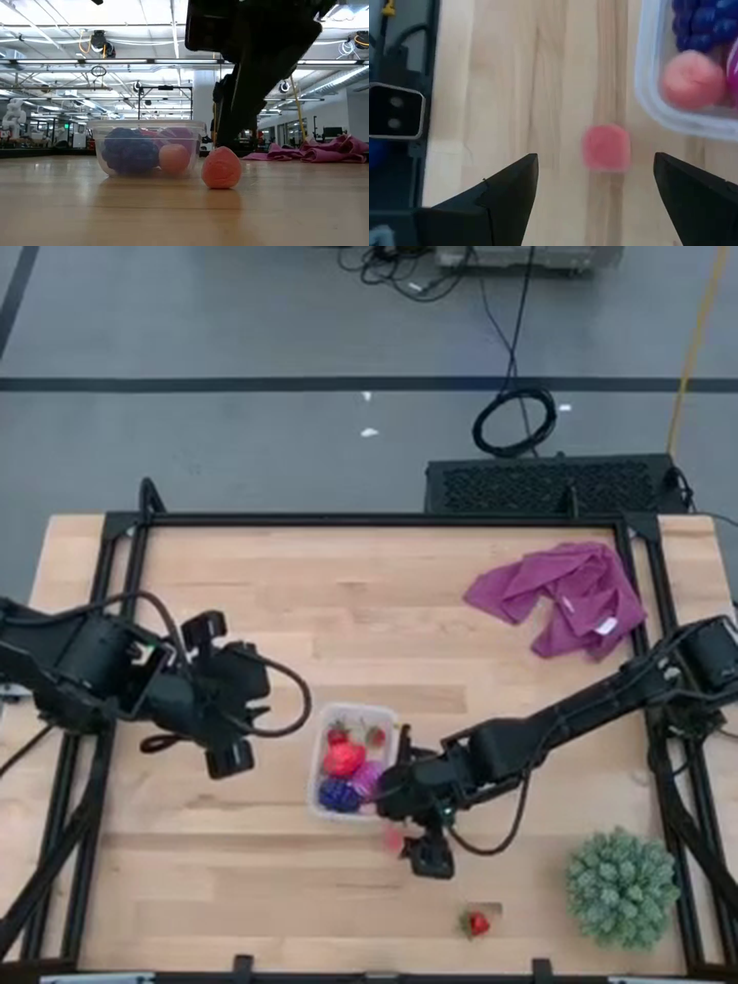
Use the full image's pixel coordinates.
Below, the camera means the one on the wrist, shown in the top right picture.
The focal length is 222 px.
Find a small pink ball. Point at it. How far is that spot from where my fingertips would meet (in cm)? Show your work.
Where the fingertips would meet: at (595, 161), depth ~ 10.9 cm
Small pink ball: at (693, 79), depth ~ 10.8 cm
Ahead = object depth - fingertip depth = 10.8 - 10.9 = -0.1 cm
Right of the fingertips ~ 4.8 cm
Down from the fingertips ~ -4.0 cm
Distance = sqrt(ahead**2 + right**2 + down**2) = sqrt((-0.1)**2 + 4.8**2 + (-4.0)**2) = 6.2 cm
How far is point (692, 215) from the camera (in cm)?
7.6
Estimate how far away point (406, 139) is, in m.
0.191
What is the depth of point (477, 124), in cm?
19.2
